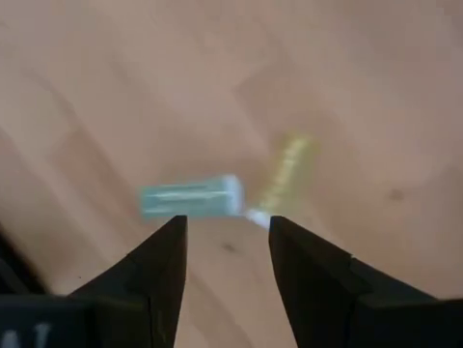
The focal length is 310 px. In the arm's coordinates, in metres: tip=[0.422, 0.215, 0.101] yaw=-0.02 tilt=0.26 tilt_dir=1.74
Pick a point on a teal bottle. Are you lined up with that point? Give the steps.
Teal bottle: pixel (187, 196)
Spot straight below the gripper: (228, 191)
Gap right in the image ≈ -0.026 m
Gap up in the image ≈ -0.005 m
Image right, in the arm's axes = (cos(yaw), sin(yaw)) = (cos(-0.02), sin(-0.02)) = (1.000, -0.020)
Image up, in the arm's axes = (-sin(yaw), cos(yaw)) = (0.020, 1.000)
Move = gap right * image right + gap up * image up = -0.026 * (1.000, -0.020) + (-0.005) * (0.020, 1.000) = (-0.026, -0.004) m
New position = tip + move = (0.422, 0.215) + (-0.026, -0.004) = (0.396, 0.211) m
Distance to move = sqrt((-0.026)^2 + (-0.004)^2) = 0.026 m
Lined up (within 0.02 m)? 0.026 >= 0.02, so no
